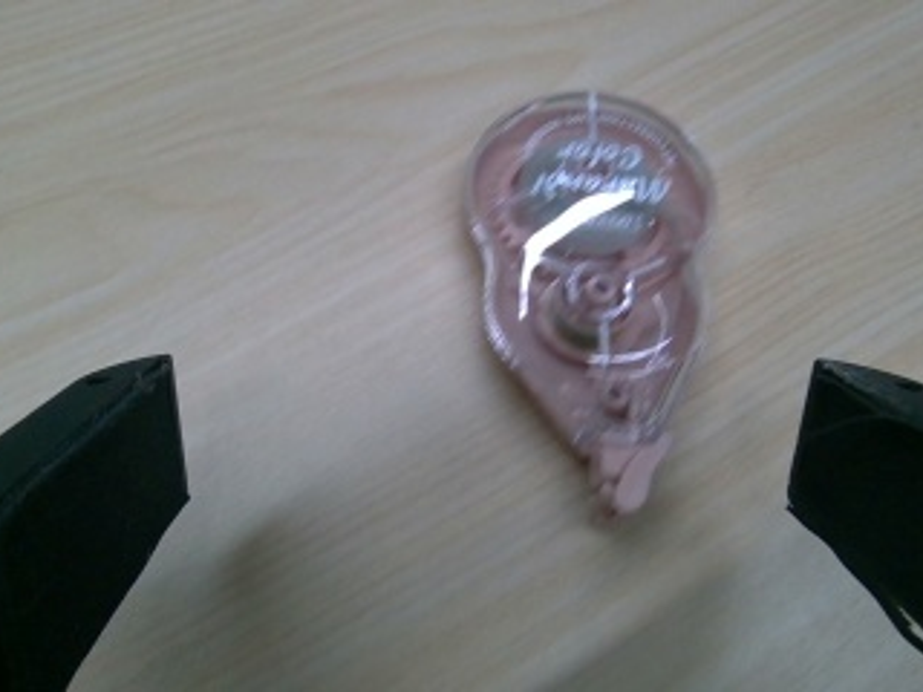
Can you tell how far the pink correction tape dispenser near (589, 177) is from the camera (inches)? The depth is 5.0 in.
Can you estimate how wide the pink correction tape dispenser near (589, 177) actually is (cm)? Best guess: 4.1 cm.
